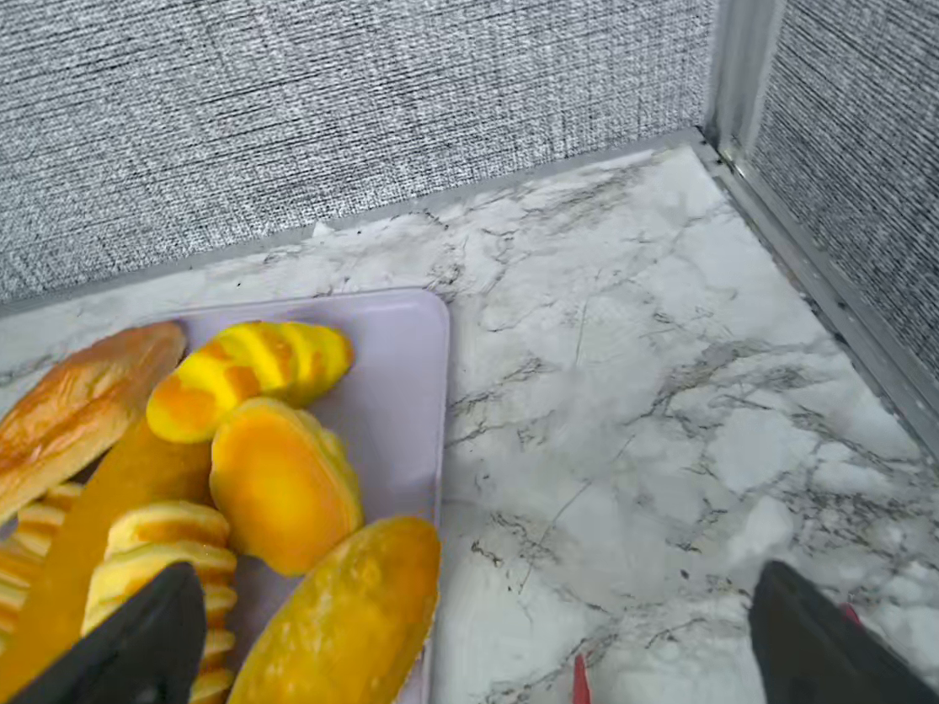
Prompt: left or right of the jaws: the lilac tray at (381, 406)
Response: That's left.

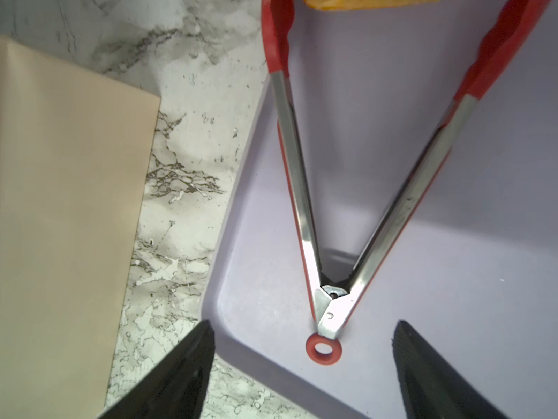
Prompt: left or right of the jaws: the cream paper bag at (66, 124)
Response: That's left.

